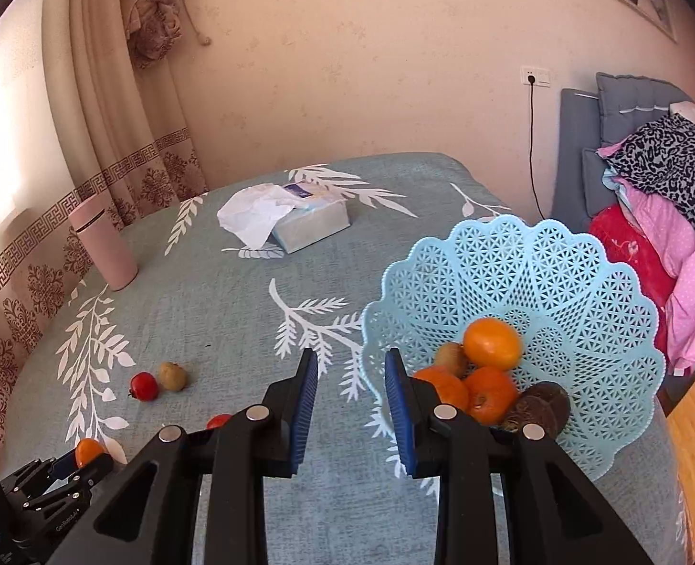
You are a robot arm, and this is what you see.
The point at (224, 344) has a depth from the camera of 267 mm.
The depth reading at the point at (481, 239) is 238 mm.
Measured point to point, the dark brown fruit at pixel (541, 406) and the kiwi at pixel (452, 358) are 74 mm apart.
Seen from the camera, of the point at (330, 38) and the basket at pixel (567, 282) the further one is the point at (330, 38).
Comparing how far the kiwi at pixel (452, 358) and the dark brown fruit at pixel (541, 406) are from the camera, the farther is the kiwi.
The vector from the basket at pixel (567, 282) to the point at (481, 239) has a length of 88 mm.
